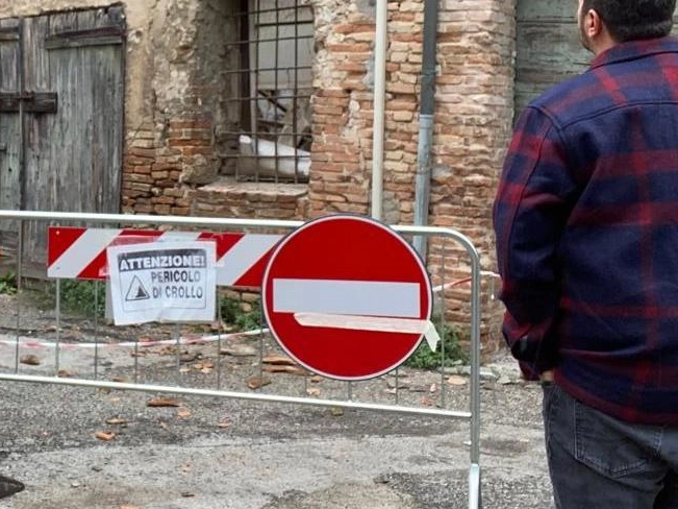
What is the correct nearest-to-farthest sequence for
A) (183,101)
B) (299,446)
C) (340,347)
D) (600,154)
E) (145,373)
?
(600,154) < (340,347) < (299,446) < (145,373) < (183,101)

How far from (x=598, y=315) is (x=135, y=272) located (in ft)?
9.78

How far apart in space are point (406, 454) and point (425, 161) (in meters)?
2.81

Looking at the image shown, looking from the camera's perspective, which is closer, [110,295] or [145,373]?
[110,295]

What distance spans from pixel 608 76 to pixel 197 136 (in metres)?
7.37

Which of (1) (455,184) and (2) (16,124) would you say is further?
(2) (16,124)

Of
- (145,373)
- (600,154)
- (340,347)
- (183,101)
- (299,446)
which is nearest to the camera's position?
(600,154)

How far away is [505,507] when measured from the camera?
449cm

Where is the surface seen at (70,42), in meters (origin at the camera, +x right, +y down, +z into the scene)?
(-2.50, -1.98, 9.79)

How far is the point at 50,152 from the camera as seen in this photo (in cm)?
1010

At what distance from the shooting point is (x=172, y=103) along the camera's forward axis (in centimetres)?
925

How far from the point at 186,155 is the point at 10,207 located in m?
2.41

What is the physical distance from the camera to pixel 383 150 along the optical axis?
7.73 metres

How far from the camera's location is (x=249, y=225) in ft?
14.9

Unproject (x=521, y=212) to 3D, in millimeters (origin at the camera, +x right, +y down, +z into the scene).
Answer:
(379, -88, 2162)

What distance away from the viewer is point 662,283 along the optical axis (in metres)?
2.07

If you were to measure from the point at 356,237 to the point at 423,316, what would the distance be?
1.35 ft

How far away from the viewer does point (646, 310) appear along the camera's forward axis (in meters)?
2.08

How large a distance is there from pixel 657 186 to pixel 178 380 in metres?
3.87

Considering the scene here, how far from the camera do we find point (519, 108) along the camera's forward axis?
7.67 metres

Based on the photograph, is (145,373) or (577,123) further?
(145,373)

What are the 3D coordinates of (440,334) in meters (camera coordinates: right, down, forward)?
(0.52, 0.41, 5.40)

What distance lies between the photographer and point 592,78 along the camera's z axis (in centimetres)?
215
